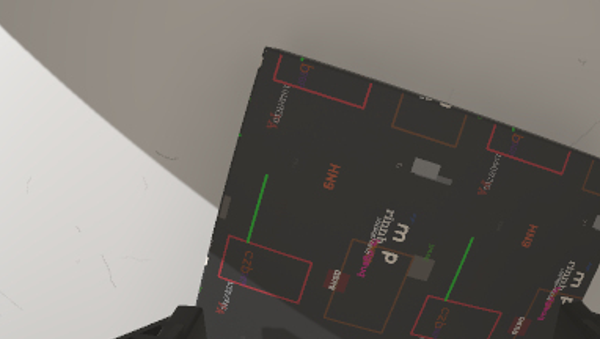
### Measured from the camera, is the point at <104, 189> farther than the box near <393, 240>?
Yes.

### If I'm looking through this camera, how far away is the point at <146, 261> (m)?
0.166

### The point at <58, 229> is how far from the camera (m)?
0.168

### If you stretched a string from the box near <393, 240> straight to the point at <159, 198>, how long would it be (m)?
0.083

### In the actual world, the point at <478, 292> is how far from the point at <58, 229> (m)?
0.155

